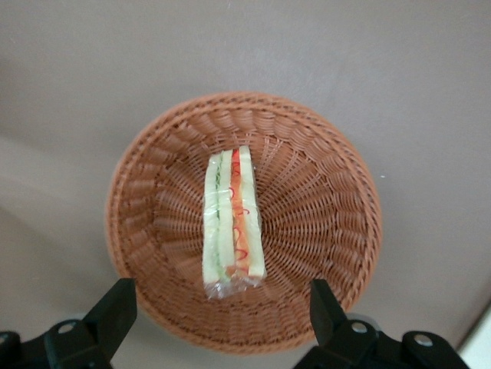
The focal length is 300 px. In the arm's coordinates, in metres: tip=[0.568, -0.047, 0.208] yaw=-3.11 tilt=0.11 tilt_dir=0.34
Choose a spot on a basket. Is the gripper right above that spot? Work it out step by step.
Basket: pixel (317, 199)
Where the gripper would land: (244, 225)
Gap right in the picture ≈ 0.075 m
Gap up in the picture ≈ 0.004 m
Picture right, in the arm's axes = (cos(yaw), sin(yaw)) = (cos(-3.11), sin(-3.11)) = (-1.000, -0.032)
Picture up, in the arm's axes = (-sin(yaw), cos(yaw)) = (0.032, -1.000)
Move = gap right × picture right + gap up × picture up = 0.075 × (-1.000, -0.032) + 0.004 × (0.032, -1.000) = (-0.075, -0.006) m
Goal = tip + move = (0.568, -0.047) + (-0.075, -0.006) = (0.493, -0.053) m
Length of the move = √((-0.075)² + (-0.006)²) = 0.075 m
Lined up (within 0.02 m)? 0.075 ≥ 0.02, so no
